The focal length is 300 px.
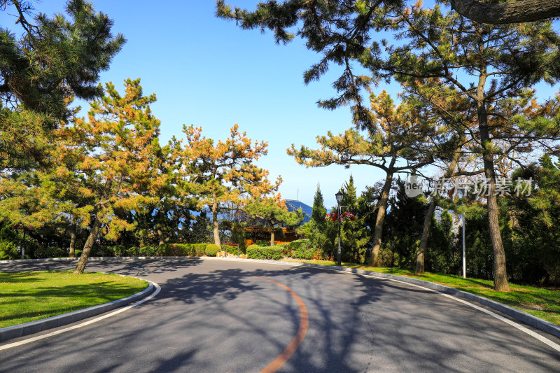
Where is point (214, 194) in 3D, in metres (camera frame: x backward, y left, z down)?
(-24.77, 5.41, 0.69)

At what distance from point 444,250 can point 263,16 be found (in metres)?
14.1

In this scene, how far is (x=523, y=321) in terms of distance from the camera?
19.9ft

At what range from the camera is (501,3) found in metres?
3.87

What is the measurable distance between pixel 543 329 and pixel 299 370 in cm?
503

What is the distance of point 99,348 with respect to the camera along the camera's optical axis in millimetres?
4207

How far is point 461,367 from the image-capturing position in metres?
3.74

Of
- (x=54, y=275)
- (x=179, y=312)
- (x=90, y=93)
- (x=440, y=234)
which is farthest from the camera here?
(x=440, y=234)

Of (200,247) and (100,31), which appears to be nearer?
(100,31)

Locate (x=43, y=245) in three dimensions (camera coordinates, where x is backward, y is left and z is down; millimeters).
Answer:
(-23141, 18243, 4595)

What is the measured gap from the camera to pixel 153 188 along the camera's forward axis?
15977 mm

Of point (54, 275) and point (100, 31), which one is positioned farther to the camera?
point (54, 275)

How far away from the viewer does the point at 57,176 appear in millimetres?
15102

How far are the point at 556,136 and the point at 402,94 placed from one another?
15.6ft

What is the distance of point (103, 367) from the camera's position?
3559 millimetres

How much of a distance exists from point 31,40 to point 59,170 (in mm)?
10053

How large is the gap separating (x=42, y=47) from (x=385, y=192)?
51.2 ft

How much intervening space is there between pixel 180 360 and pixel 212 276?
9346mm

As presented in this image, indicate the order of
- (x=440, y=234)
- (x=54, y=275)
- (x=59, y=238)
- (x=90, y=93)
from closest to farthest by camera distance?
(x=90, y=93) < (x=54, y=275) < (x=440, y=234) < (x=59, y=238)

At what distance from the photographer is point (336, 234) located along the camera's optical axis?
19281mm

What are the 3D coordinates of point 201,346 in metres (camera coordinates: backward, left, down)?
(-4.29, 1.13, 2.29)

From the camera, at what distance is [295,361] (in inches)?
150

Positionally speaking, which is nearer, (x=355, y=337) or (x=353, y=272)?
(x=355, y=337)
